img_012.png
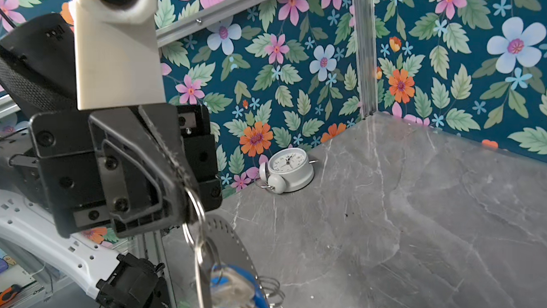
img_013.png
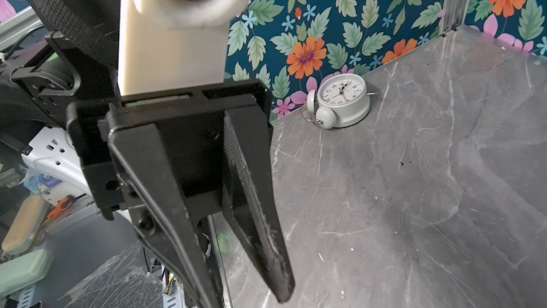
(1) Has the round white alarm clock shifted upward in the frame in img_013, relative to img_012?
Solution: Yes.
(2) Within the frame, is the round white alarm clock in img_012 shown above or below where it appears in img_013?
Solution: Below.
